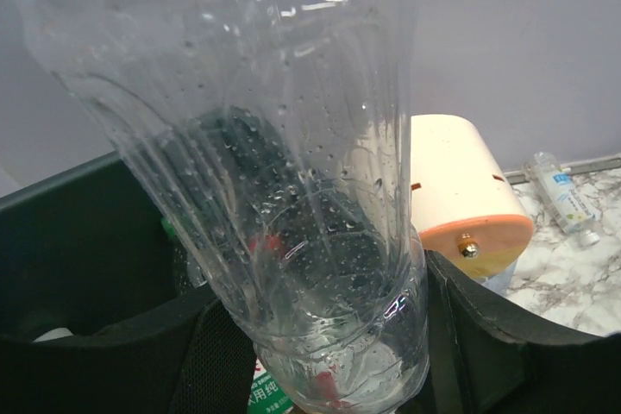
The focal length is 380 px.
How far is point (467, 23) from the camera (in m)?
0.464
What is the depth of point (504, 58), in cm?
53.2
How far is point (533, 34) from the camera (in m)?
0.509
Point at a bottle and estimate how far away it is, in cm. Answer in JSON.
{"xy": [567, 204], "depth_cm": 70.5}
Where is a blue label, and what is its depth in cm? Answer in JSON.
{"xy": [562, 178], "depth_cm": 72.8}
